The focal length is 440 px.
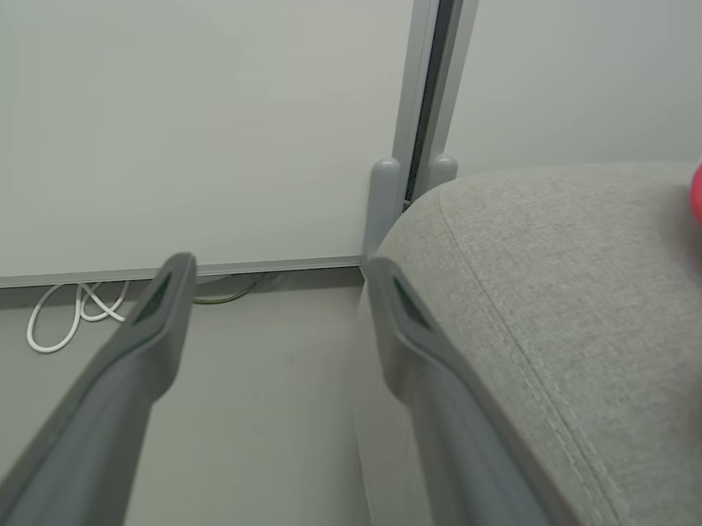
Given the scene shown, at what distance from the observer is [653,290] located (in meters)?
0.215

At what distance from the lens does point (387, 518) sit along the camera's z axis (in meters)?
0.295

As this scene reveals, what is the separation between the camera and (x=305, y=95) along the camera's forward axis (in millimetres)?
512

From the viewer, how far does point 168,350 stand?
3.14 inches

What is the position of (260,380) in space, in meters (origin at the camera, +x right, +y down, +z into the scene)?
(-0.123, 0.158, 0.580)

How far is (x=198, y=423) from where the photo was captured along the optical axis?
20.35 inches

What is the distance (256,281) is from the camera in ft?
2.404

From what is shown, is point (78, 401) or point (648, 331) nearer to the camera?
point (78, 401)

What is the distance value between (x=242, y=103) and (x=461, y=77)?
271 millimetres

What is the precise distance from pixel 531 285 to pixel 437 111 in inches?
15.50

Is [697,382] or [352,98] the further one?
[352,98]

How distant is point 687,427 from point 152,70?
20.52 inches

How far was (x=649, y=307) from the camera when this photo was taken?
0.207 meters

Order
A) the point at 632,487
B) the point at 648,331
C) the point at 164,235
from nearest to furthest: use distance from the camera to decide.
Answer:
1. the point at 632,487
2. the point at 648,331
3. the point at 164,235

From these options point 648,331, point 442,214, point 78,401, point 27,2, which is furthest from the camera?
point 27,2

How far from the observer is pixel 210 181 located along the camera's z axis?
1.806 feet

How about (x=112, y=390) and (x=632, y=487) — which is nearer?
(x=112, y=390)

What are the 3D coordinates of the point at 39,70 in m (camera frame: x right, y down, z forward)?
(-0.342, -0.213, 0.421)

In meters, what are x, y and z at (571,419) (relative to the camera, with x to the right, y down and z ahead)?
(0.083, 0.059, 0.179)

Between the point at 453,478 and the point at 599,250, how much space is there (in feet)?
0.700

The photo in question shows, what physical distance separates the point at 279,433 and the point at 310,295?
252 millimetres

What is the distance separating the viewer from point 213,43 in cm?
45.1

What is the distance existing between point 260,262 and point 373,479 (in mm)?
386
